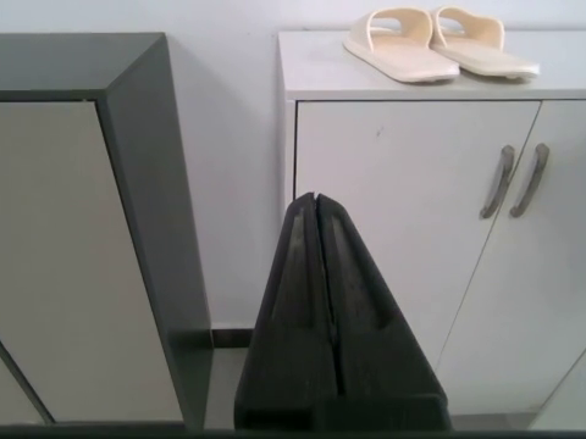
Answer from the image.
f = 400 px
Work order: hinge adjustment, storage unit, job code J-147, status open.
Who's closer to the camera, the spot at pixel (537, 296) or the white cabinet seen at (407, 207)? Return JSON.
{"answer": "white cabinet seen at (407, 207)"}

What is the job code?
J-147

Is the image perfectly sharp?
No, it looks slightly soft and low in detail.

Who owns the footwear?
Can't tell from the photo.

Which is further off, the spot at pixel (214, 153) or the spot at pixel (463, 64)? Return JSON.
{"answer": "spot at pixel (214, 153)"}

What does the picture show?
A dark gripper points toward a white cabinet with a pair of cream slippers on top, next to a grey-framed cabinet on the left.

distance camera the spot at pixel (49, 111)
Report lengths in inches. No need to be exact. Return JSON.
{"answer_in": 15}

